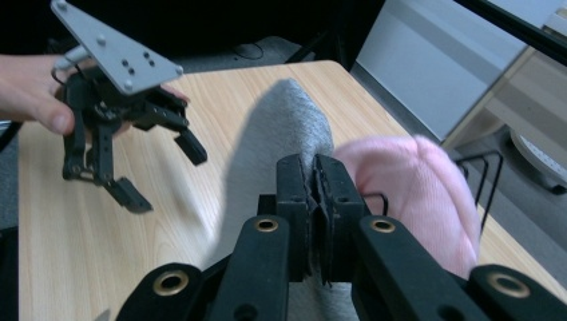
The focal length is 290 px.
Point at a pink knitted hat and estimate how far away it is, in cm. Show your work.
Location: (400, 167)
Edges: (355, 140), (479, 236)
Size in pixels = √((479 − 355)² + (236 − 140)²) = 157 px
Real size ≈ 10.9 cm
Depth = focal length × real size / size in pixels = 290 × 10.9 / 157 = 20.1 cm
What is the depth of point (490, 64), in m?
1.212
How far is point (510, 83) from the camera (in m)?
1.194
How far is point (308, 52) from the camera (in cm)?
157.2
